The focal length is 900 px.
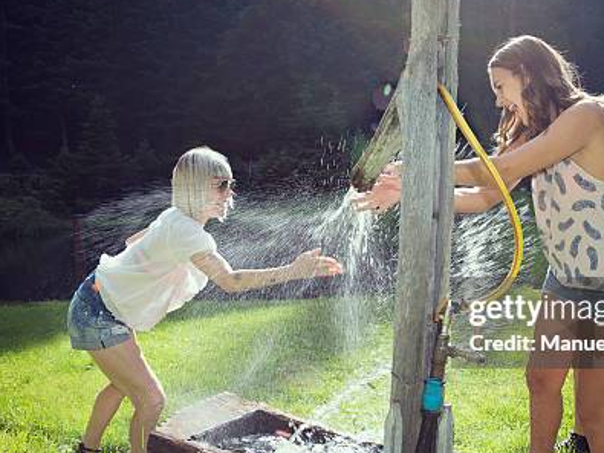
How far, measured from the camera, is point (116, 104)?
31.9 m

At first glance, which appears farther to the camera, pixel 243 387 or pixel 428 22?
pixel 243 387

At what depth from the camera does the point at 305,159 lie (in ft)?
76.5

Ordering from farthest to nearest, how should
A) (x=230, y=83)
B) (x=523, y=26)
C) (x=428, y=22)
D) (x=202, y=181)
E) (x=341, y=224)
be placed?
(x=230, y=83) > (x=523, y=26) > (x=341, y=224) > (x=202, y=181) > (x=428, y=22)

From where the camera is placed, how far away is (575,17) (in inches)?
1001

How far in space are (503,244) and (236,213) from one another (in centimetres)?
525

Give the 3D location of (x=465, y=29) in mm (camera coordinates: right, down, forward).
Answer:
(4503, -5416, 24474)

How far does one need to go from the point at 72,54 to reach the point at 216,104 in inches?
233

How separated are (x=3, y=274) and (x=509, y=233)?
8949 mm

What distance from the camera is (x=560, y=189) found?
3255 millimetres

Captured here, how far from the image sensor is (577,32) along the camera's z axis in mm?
25491

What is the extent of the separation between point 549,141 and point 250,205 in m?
15.9

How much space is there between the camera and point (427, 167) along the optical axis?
9.41 ft

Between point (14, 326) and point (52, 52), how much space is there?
24.6 m

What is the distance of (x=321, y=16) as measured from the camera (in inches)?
1102

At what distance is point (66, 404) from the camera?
597cm

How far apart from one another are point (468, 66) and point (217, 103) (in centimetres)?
888

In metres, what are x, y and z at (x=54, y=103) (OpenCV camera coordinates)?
(-8.57, -4.28, 31.87)

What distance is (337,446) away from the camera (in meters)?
4.15

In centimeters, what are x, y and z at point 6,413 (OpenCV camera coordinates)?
(-182, 116, 572)

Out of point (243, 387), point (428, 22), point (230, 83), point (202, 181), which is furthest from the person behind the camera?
point (230, 83)

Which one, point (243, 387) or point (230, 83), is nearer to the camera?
point (243, 387)

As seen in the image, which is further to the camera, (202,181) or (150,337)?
(150,337)
